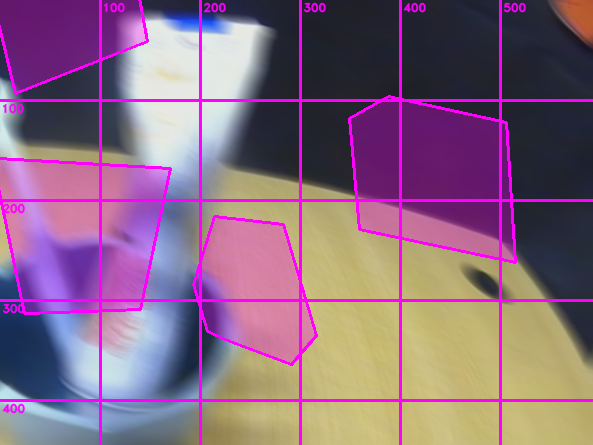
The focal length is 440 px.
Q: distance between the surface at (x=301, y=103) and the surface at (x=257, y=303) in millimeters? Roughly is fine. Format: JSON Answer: {"result_mm": 255}
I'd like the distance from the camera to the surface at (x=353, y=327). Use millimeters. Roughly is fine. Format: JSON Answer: {"result_mm": 306}
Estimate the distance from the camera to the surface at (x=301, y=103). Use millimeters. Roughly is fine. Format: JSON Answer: {"result_mm": 439}
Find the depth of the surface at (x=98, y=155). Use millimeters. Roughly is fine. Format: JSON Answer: {"result_mm": 429}
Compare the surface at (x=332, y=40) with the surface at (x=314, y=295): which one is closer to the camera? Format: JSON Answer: {"result": "surface at (x=314, y=295)"}
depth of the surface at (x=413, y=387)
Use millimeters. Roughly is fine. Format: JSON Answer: {"result_mm": 274}
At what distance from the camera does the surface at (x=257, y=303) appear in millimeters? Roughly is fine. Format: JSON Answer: {"result_mm": 291}
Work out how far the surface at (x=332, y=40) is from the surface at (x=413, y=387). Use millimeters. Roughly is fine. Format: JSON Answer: {"result_mm": 342}
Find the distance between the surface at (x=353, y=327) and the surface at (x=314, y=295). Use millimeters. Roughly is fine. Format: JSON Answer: {"result_mm": 41}
